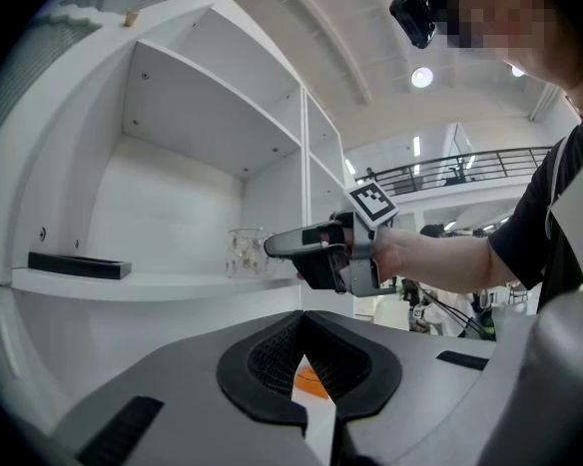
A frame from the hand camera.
Along the camera's viewing axis, point 345,212 is 186 mm out.
The 3D distance between point 344,122 and point 162,270 comes to 5015 mm.
In terms of distance to the camera, between point 162,270 and point 221,300 the larger belongs to point 221,300.
